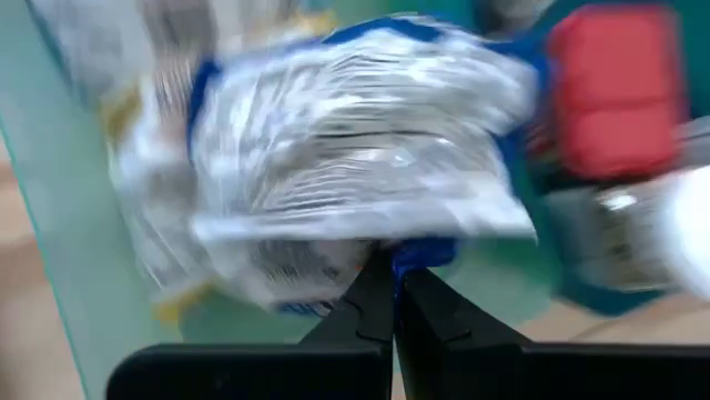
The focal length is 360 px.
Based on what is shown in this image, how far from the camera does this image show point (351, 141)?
0.104 m

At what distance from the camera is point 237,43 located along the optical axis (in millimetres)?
169

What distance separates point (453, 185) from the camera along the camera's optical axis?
0.102m

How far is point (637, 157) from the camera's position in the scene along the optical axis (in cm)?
13.5

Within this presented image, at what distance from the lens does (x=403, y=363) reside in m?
0.086

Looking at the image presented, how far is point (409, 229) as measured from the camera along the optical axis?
0.099m

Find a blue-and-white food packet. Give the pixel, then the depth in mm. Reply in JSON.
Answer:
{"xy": [355, 132], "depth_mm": 104}

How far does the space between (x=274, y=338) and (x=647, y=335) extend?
0.230m

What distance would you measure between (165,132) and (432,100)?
0.378ft

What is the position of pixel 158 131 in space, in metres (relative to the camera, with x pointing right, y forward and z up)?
(-0.086, 0.153, 0.031)

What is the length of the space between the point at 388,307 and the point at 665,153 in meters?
0.135

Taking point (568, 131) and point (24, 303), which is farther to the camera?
point (24, 303)

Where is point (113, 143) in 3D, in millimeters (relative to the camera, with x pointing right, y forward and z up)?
(-113, 165, 28)

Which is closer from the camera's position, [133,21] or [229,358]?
[229,358]

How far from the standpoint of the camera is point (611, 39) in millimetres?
139

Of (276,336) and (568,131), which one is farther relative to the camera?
(276,336)

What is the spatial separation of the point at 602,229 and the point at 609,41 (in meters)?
0.073

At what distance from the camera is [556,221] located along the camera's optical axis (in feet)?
0.533
